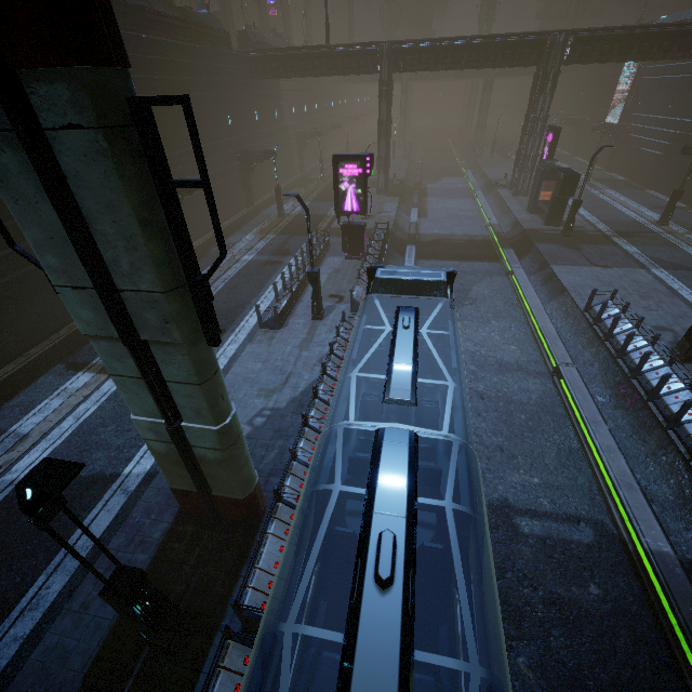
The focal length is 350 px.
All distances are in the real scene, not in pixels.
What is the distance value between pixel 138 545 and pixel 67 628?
1.78 m

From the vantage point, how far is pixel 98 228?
4539 millimetres

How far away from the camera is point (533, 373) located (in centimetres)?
1475

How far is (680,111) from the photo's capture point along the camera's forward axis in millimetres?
31672

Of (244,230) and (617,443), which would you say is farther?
(244,230)

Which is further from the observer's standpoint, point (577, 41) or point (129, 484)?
point (577, 41)

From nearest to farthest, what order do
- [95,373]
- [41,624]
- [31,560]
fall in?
[41,624] < [31,560] < [95,373]

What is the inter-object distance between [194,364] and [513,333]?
1572 centimetres

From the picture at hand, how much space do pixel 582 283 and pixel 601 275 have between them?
1.92 meters

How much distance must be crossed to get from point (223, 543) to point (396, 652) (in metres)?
7.03

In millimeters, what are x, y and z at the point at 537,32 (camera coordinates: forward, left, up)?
(27172, -15072, 24582)

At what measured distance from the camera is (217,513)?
8.72 meters

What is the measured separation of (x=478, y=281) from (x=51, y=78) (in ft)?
70.9

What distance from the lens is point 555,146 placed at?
2802 centimetres

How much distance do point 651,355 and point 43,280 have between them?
2542 cm

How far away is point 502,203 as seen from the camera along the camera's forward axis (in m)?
33.3

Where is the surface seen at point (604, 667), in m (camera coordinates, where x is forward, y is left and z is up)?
(7.27, -5.44, -6.76)

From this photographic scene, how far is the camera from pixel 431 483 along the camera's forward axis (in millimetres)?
6273

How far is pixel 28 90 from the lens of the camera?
12.1ft

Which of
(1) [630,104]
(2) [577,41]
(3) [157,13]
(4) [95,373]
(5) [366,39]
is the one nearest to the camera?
(4) [95,373]

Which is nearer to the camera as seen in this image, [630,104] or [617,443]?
[617,443]

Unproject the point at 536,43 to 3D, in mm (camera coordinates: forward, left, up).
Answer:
(27219, -15013, 23774)

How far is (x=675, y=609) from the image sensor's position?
7453mm
